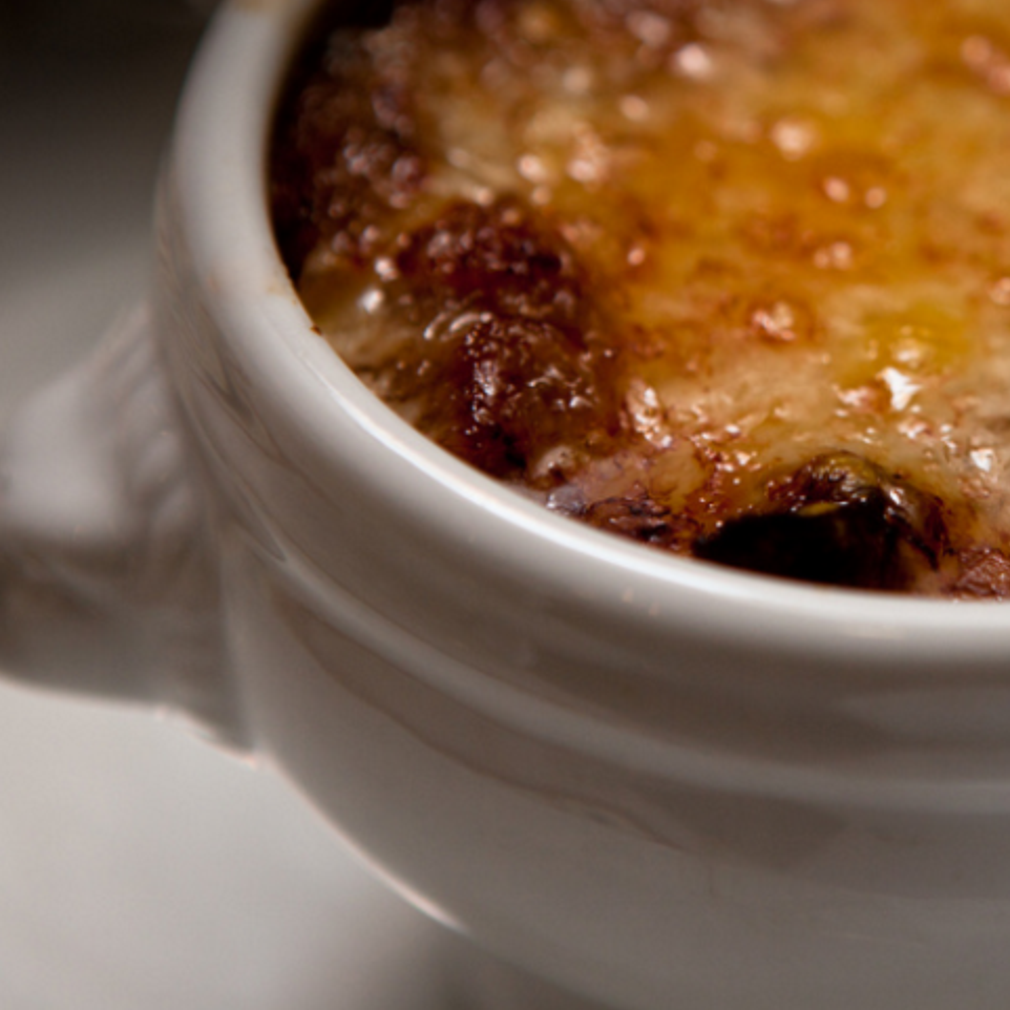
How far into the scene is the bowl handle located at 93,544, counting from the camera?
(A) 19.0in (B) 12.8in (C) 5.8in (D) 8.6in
(D) 8.6in
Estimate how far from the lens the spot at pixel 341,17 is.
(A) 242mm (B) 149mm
(A) 242mm
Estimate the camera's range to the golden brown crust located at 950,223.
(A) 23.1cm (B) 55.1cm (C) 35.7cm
(A) 23.1cm
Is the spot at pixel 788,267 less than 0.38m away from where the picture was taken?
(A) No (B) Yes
(B) Yes
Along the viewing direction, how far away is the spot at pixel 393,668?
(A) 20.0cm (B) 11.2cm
(A) 20.0cm
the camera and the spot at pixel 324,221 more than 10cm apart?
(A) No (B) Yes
(B) Yes
